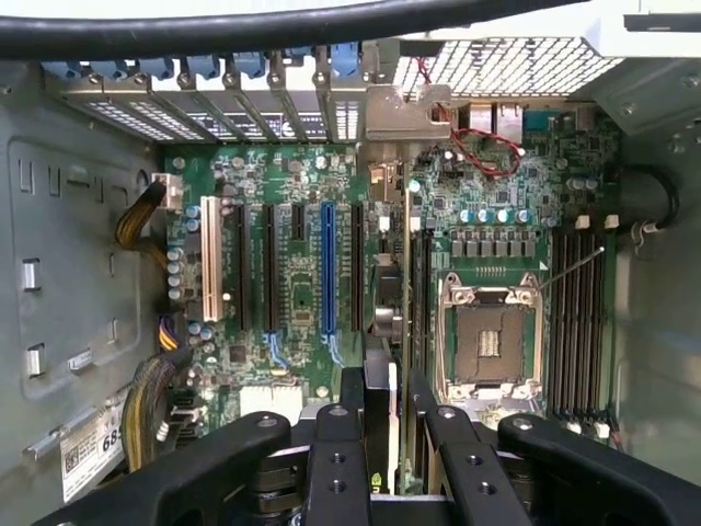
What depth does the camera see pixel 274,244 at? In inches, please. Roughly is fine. approx. 12 in
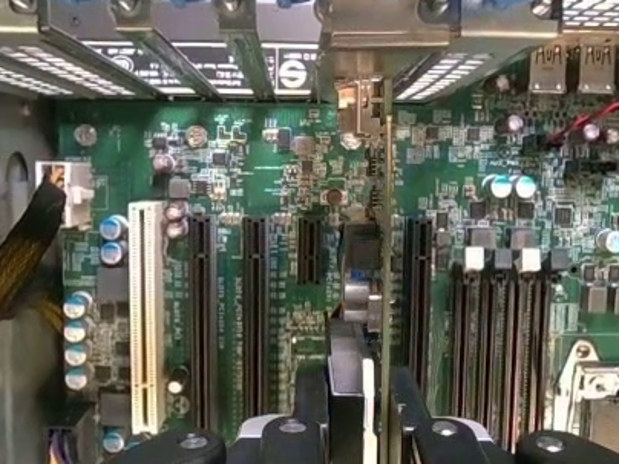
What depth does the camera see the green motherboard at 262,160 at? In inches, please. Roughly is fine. approx. 9 in
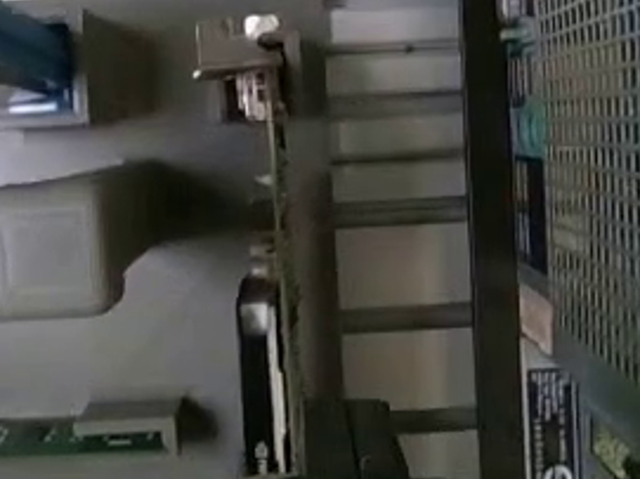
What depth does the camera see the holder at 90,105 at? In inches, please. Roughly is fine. approx. 12 in
